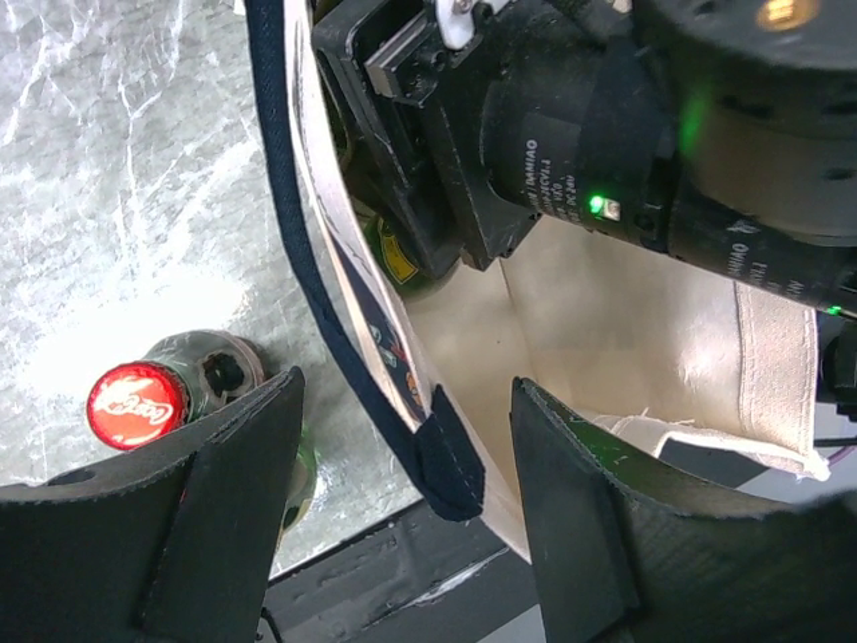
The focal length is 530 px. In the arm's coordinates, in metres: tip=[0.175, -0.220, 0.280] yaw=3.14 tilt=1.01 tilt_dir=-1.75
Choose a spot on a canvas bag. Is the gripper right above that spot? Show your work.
Canvas bag: pixel (659, 348)
Going straight down, the gripper lands at: (361, 384)
Error right in the picture ≈ 0.160 m
Error up in the picture ≈ 0.020 m
Picture right, in the arm's axes = (cos(yaw), sin(yaw)) = (cos(3.14), sin(3.14)) = (-1.000, 0.002)
Picture up, in the arm's axes = (-sin(yaw), cos(yaw)) = (-0.002, -1.000)
Move = error right · picture right + error up · picture up = 0.160 · (-1.000, 0.002) + 0.020 · (-0.002, -1.000) = (-0.160, -0.020) m
Target = tip + move = (0.175, -0.220) + (-0.160, -0.020) = (0.015, -0.240) m
Length of the move = √((-0.160)² + (-0.020)²) = 0.161 m
Lined up (within 0.02 m)? 0.161 ≥ 0.02, so no
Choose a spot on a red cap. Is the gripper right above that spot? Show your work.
Red cap: pixel (135, 405)
Going straight down, the gripper lands at: (361, 384)
Error right in the picture ≈ -0.076 m
Error up in the picture ≈ -0.006 m
Picture right, in the arm's axes = (cos(yaw), sin(yaw)) = (cos(3.14), sin(3.14)) = (-1.000, 0.002)
Picture up, in the arm's axes = (-sin(yaw), cos(yaw)) = (-0.002, -1.000)
Move = error right · picture right + error up · picture up = -0.076 · (-1.000, 0.002) + (-0.006) · (-0.002, -1.000) = (0.076, 0.006) m
Target = tip + move = (0.175, -0.220) + (0.076, 0.006) = (0.251, -0.214) m
Length of the move = √(0.076² + 0.006²) = 0.076 m
Lined up (within 0.02 m)? 0.076 ≥ 0.02, so no
